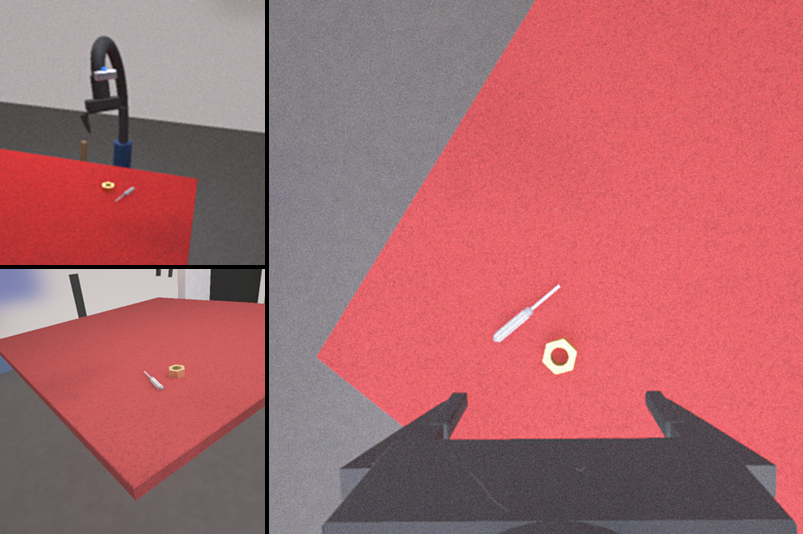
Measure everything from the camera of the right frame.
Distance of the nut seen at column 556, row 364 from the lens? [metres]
0.385 m
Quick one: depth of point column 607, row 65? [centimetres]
41.2 cm
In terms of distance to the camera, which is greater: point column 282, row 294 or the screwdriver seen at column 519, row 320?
point column 282, row 294
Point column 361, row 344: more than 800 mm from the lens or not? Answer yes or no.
no
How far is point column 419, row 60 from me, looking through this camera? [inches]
61.6 in
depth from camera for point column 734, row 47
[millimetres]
381 mm
